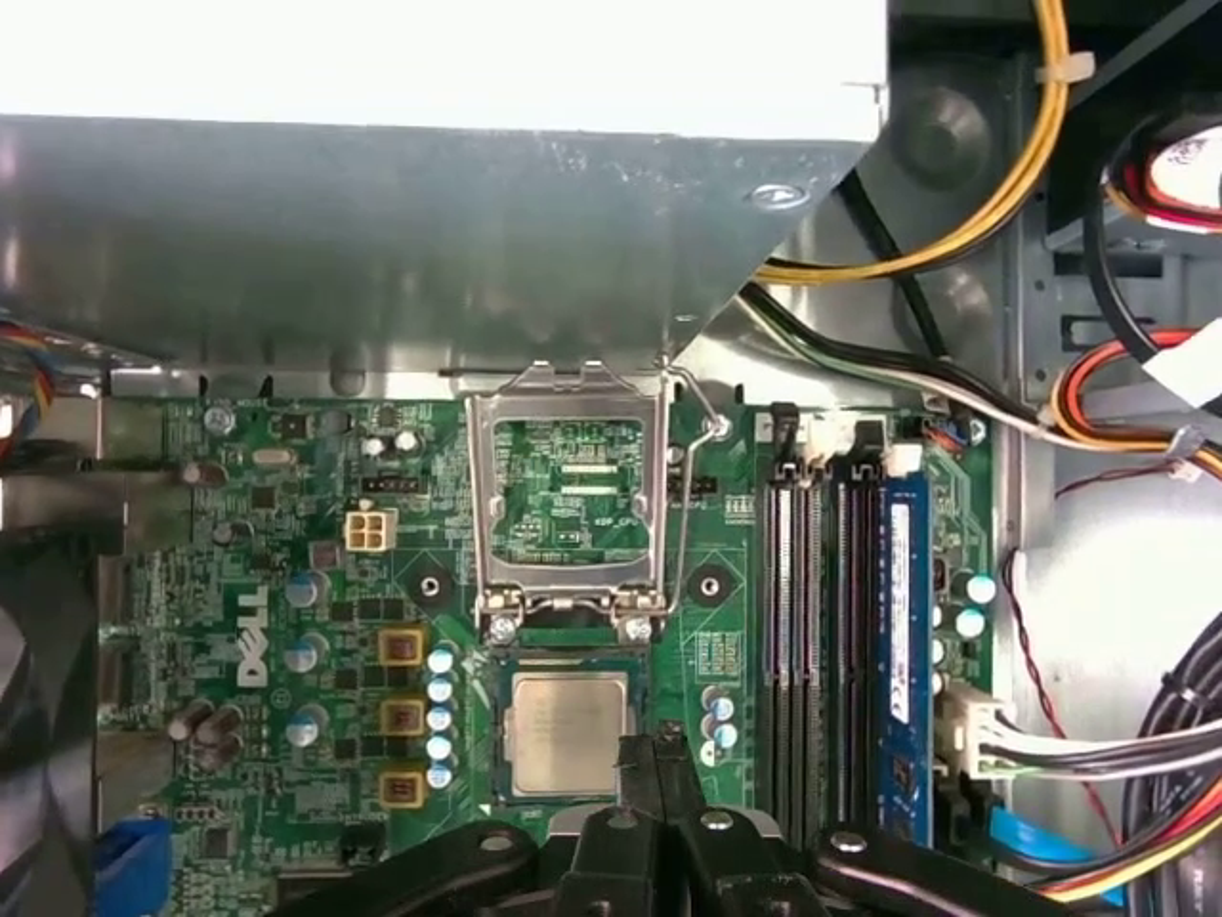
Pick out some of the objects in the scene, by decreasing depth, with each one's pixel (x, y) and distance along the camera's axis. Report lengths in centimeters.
- black cable bundle: [852, 191]; 21.9 cm
- green motherboard: [325, 677]; 20.1 cm
- metal CPU socket bracket: [508, 593]; 20.0 cm
- black cable bundle: [755, 297]; 19.7 cm
- white power connector: [963, 711]; 19.1 cm
- blue RAM module: [905, 560]; 18.7 cm
- blue plastic connector: [132, 860]; 18.2 cm
- yellow cable bundle: [1104, 883]; 16.2 cm
- yellow cable bundle: [1016, 188]; 15.5 cm

